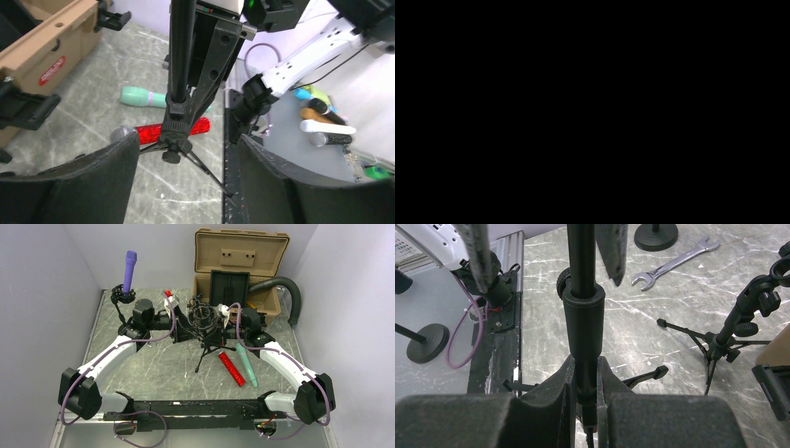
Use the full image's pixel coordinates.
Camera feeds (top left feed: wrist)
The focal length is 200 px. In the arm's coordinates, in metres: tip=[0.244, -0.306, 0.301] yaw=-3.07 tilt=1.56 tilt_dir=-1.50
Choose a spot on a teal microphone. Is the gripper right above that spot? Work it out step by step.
Teal microphone: at (140, 97)
Where the gripper would land: (188, 137)
Offset right in the picture ≈ -0.041 m
Offset up in the picture ≈ 0.236 m
Picture right, in the arm's axes = (cos(yaw), sin(yaw)) = (cos(-3.07), sin(-3.07)) = (-0.997, -0.072)
Picture up, in the arm's axes = (-sin(yaw), cos(yaw)) = (0.072, -0.997)
Move = offset right * picture right + offset up * picture up = -0.041 * (-0.997, -0.072) + 0.236 * (0.072, -0.997) = (0.058, -0.232) m
New position = tip + move = (0.244, -0.306) + (0.058, -0.232) = (0.302, -0.538) m
Distance to move = sqrt(0.058^2 + (-0.232)^2) = 0.239 m
Lined up (within 0.02 m)? 0.239 >= 0.02, so no
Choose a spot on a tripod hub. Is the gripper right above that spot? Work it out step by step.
Tripod hub: at (172, 135)
Where the gripper would land: (188, 137)
Offset right in the picture ≈ -0.011 m
Offset up in the picture ≈ 0.001 m
Picture right, in the arm's axes = (cos(yaw), sin(yaw)) = (cos(-3.07), sin(-3.07)) = (-0.997, -0.072)
Picture up, in the arm's axes = (-sin(yaw), cos(yaw)) = (0.072, -0.997)
Move = offset right * picture right + offset up * picture up = -0.011 * (-0.997, -0.072) + 0.001 * (0.072, -0.997) = (0.011, 0.000) m
New position = tip + move = (0.244, -0.306) + (0.011, 0.000) = (0.255, -0.306) m
Distance to move = sqrt(0.011^2 + 0.000^2) = 0.011 m
Lined up (within 0.02 m)? 0.011 < 0.02, so yes
